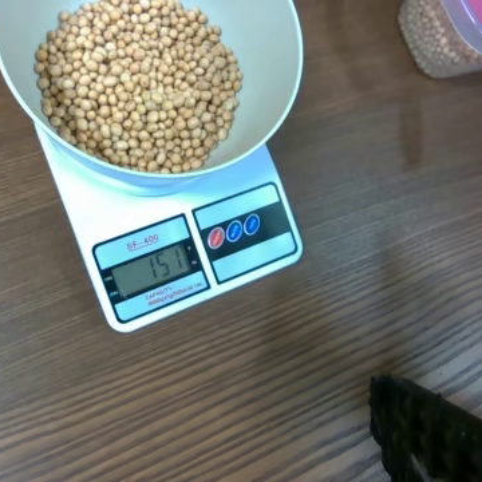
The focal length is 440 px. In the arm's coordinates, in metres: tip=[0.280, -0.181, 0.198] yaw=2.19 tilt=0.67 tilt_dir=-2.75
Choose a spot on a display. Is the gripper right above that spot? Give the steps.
Display: pixel (159, 267)
Spot straight below the gripper: (123, 348)
Error right in the picture ≈ 0.022 m
Error up in the picture ≈ 0.055 m
Picture right, in the arm's axes = (cos(yaw), sin(yaw)) = (cos(2.19), sin(2.19)) = (-0.580, 0.814)
Picture up, in the arm's axes = (-sin(yaw), cos(yaw)) = (-0.814, -0.580)
Move = error right * picture right + error up * picture up = 0.022 * (-0.580, 0.814) + 0.055 * (-0.814, -0.580) = (-0.058, -0.014) m
Target = tip + move = (0.280, -0.181) + (-0.058, -0.014) = (0.222, -0.195) m
Length of the move = sqrt((-0.058)^2 + (-0.014)^2) = 0.060 m
Lined up (within 0.02 m)? 0.060 >= 0.02, so no
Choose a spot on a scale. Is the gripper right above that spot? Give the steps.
Scale: pixel (184, 245)
Spot straight below the gripper: (123, 348)
Error right in the picture ≈ 0.038 m
Error up in the picture ≈ 0.070 m
Picture right, in the arm's axes = (cos(yaw), sin(yaw)) = (cos(2.19), sin(2.19)) = (-0.580, 0.814)
Picture up, in the arm's axes = (-sin(yaw), cos(yaw)) = (-0.814, -0.580)
Move = error right * picture right + error up * picture up = 0.038 * (-0.580, 0.814) + 0.070 * (-0.814, -0.580) = (-0.079, -0.010) m
Target = tip + move = (0.280, -0.181) + (-0.079, -0.010) = (0.201, -0.191) m
Length of the move = sqrt((-0.079)^2 + (-0.010)^2) = 0.080 m
Lined up (within 0.02 m)? 0.080 >= 0.02, so no
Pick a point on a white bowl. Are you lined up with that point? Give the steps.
White bowl: pixel (257, 22)
Spot straight below the gripper: (123, 348)
Error right in the picture ≈ 0.073 m
Error up in the picture ≈ 0.204 m
Picture right, in the arm's axes = (cos(yaw), sin(yaw)) = (cos(2.19), sin(2.19)) = (-0.580, 0.814)
Picture up, in the arm's axes = (-sin(yaw), cos(yaw)) = (-0.814, -0.580)
Move = error right * picture right + error up * picture up = 0.073 * (-0.580, 0.814) + 0.204 * (-0.814, -0.580) = (-0.208, -0.059) m
Target = tip + move = (0.280, -0.181) + (-0.208, -0.059) = (0.072, -0.240) m
Length of the move = sqrt((-0.208)^2 + (-0.059)^2) = 0.216 m
Lined up (within 0.02 m)? 0.216 >= 0.02, so no
